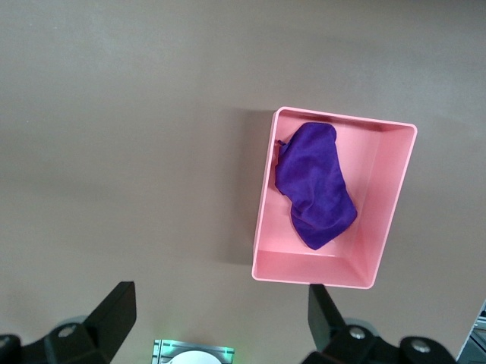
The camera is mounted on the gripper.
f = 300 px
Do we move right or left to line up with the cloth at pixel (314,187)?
My answer: right.
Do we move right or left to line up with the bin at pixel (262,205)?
My answer: right.
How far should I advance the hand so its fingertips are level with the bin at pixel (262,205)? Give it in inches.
Around 15 inches to go.
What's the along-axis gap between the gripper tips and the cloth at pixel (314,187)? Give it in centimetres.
Around 42 centimetres to go.
